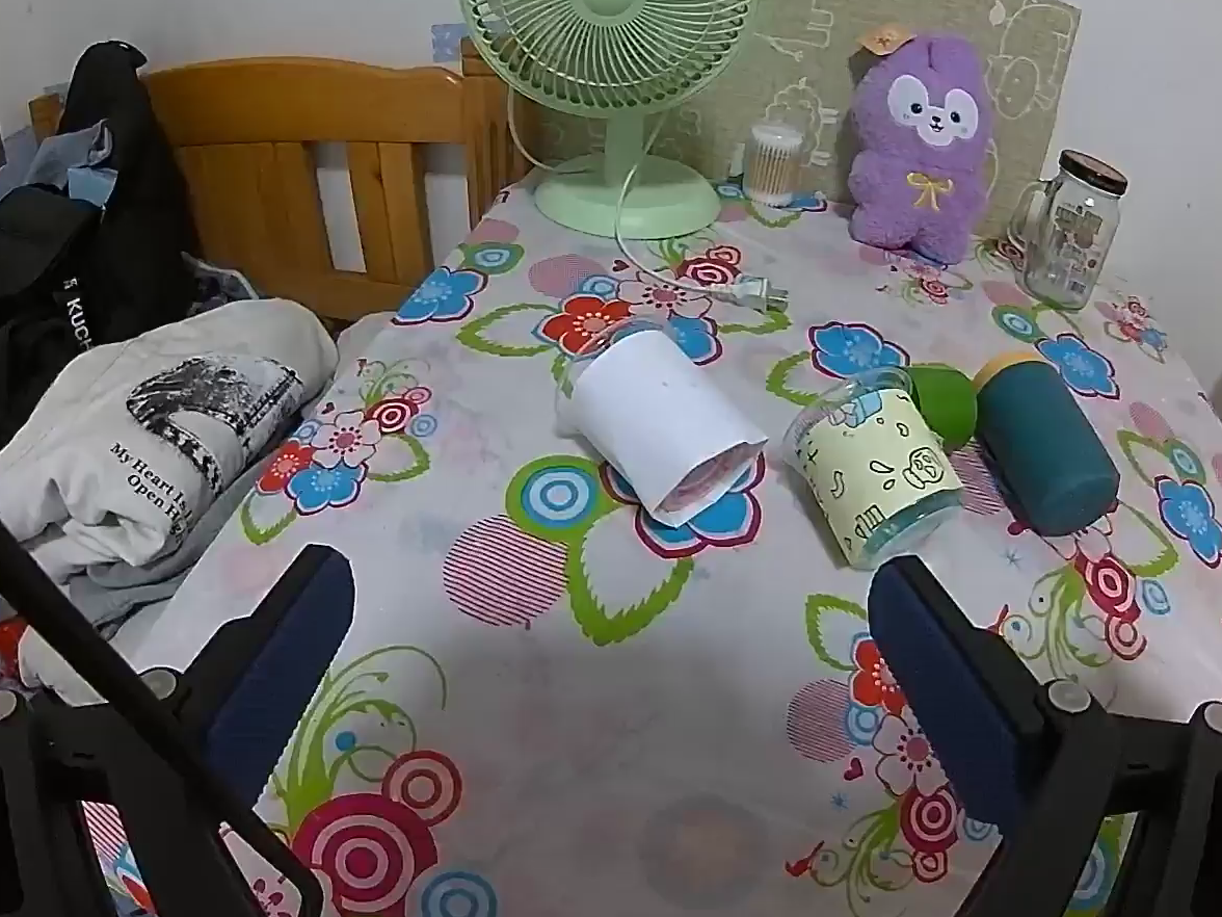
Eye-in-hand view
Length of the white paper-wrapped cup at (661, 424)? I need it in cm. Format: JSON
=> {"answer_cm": 9.9}
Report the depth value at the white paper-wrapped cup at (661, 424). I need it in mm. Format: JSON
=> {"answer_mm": 280}
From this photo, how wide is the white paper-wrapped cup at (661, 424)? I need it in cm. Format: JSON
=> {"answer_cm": 6.2}
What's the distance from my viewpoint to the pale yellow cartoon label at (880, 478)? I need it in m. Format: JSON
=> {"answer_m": 0.257}
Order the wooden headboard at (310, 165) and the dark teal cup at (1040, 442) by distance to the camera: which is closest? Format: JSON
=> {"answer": "dark teal cup"}
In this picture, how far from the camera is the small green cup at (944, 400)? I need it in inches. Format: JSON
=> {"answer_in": 12.5}
